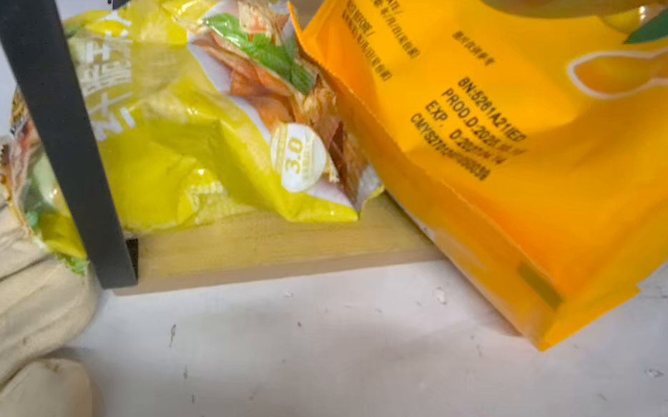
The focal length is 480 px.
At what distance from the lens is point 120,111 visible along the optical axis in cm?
12.6

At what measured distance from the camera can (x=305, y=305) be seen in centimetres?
17.7

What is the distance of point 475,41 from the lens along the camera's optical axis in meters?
0.164

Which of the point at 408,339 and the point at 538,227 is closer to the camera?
the point at 538,227

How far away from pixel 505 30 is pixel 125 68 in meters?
0.119

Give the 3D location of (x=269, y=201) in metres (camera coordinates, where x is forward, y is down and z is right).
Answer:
(0.141, -0.002, -0.020)

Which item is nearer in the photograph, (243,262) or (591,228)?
(591,228)

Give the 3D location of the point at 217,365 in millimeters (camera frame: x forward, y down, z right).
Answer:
(160, 50, -40)

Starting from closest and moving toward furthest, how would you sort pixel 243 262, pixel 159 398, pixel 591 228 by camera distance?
pixel 591 228
pixel 159 398
pixel 243 262

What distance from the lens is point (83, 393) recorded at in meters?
0.139

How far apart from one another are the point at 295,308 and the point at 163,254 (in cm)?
5.1

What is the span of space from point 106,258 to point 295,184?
2.46 inches

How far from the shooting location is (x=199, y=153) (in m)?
0.138

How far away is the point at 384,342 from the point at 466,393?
27 mm

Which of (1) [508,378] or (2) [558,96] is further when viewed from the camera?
(1) [508,378]

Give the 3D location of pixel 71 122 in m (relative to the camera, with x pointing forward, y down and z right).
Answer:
(0.097, -0.018, -0.058)

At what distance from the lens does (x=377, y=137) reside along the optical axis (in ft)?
0.518

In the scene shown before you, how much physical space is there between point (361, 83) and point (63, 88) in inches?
3.84

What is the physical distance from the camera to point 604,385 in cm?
17.9

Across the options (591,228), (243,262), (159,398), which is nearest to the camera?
(591,228)

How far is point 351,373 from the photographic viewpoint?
166 mm

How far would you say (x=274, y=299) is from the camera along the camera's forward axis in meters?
0.177

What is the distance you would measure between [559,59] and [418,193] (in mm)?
53
